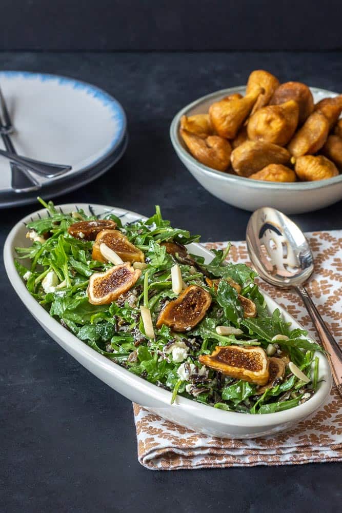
How wide does the hand have to open to take the whole dried fig at column 257, row 156, in inches? ~1.1 inches.
The spoon bowl at column 279, row 249 width, in inches? ~2.0 inches.
Do you think the whole dried fig at column 257, row 156 or the sliced almond at column 147, row 322 is bigger in real life? The whole dried fig.
What's the overall length of the halved fig on salad at column 239, row 362, in inches? ~1.8 inches.
What is the true 3D distance from the white oval serving platter at column 144, row 388 to the whole dried fig at column 257, row 156, in inches? ~12.2 inches.
